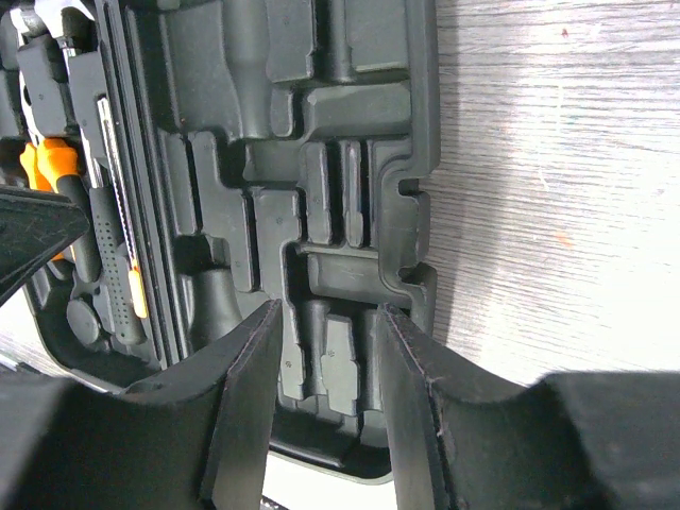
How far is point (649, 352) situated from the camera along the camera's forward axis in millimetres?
157

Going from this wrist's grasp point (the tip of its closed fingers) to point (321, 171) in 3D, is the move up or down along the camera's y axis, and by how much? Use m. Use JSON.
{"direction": "up", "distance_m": 0.054}

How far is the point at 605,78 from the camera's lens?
0.461ft

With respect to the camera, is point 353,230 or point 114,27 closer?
point 353,230

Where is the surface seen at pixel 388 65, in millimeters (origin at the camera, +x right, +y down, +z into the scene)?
(19, -69, 148)

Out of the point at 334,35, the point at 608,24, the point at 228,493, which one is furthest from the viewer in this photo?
the point at 334,35

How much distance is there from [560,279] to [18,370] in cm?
50.2

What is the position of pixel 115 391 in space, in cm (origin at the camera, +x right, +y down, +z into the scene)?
(-14.9, 9.0, 28.1)

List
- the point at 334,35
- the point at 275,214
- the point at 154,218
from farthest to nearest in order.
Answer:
the point at 154,218
the point at 275,214
the point at 334,35

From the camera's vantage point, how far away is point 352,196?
16.8 centimetres

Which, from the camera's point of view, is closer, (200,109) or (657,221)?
(657,221)

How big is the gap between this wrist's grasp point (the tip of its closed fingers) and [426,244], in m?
0.046

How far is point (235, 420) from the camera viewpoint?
78 millimetres

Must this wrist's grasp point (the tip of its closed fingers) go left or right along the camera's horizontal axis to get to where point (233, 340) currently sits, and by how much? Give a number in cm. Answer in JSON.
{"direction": "left", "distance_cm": 2.3}

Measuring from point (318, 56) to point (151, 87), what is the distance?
9.2cm

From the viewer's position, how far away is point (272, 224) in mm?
191

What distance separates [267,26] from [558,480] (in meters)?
0.192

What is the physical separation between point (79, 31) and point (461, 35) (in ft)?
0.677

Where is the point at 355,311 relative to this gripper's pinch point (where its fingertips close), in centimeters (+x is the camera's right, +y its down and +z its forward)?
(1.2, 0.6, 4.2)

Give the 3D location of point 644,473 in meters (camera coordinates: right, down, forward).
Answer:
(0.022, 0.015, 0.029)

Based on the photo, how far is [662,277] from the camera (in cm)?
14.8

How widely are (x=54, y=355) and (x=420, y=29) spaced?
0.332m

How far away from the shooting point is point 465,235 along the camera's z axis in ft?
0.581

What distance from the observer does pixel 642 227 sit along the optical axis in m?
0.147

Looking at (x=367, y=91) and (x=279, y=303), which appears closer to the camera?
(x=279, y=303)

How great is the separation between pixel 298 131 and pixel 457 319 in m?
0.111

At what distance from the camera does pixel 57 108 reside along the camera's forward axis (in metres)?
0.239
